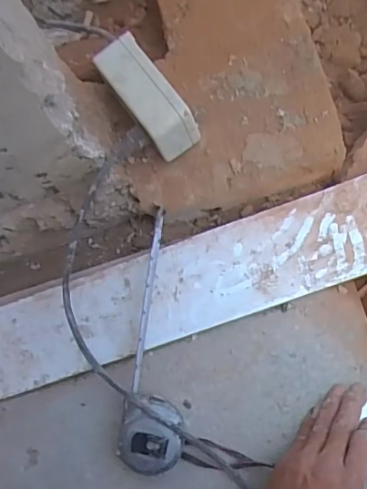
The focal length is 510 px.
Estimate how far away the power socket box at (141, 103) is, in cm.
47.1
